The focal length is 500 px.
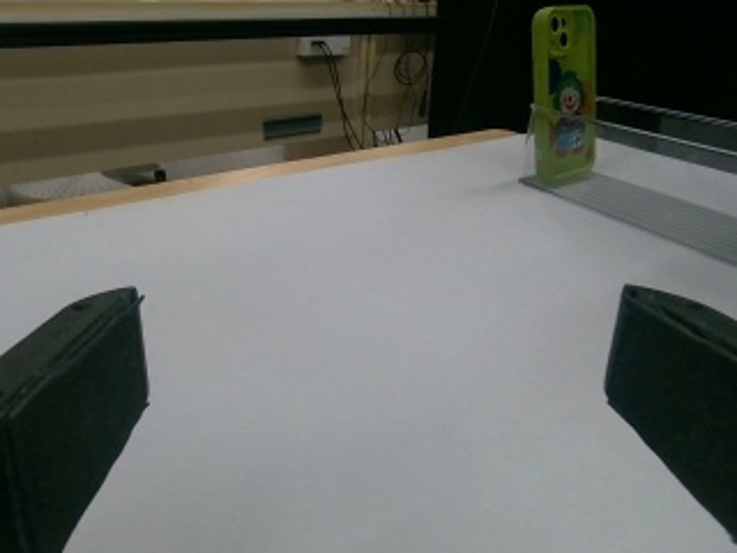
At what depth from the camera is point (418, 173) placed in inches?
20.15

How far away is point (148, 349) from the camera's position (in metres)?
0.250

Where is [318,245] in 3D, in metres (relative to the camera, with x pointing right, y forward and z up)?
(-0.037, 0.363, 0.023)

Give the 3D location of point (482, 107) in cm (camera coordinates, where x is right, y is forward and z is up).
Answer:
(33.4, 151.7, 50.2)

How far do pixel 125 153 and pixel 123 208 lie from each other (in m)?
1.115

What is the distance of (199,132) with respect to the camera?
1452 millimetres

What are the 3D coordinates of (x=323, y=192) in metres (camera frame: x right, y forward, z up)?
(-0.042, 0.453, 0.076)

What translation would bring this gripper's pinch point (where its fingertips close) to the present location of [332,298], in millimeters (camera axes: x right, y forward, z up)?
(-21, 189, -6)

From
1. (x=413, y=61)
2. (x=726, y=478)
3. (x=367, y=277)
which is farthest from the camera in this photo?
(x=413, y=61)

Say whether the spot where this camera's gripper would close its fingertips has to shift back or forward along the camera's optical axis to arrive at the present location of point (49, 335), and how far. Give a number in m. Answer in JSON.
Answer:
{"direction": "back", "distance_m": 0.043}

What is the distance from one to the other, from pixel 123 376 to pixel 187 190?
45.6 cm

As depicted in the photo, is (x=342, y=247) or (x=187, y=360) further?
(x=342, y=247)

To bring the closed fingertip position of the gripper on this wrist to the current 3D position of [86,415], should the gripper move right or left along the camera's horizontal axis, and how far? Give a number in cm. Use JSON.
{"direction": "left", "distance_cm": 4.0}

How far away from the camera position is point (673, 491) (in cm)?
19.9

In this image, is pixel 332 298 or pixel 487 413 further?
pixel 332 298

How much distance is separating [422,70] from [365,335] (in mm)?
1724

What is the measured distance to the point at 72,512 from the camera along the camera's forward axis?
0.066 m

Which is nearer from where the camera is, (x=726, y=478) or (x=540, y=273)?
(x=726, y=478)

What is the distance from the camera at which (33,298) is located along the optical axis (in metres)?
0.281

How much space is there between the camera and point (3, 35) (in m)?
0.836

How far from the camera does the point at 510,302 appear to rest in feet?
1.017

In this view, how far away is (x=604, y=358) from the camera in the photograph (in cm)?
27.0

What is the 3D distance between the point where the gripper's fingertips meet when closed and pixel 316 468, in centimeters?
10.8

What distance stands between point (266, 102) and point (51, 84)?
0.594 meters

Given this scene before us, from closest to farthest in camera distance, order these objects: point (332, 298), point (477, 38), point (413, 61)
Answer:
point (332, 298) < point (477, 38) < point (413, 61)

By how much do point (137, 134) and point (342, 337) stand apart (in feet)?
4.364

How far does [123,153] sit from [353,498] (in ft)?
4.679
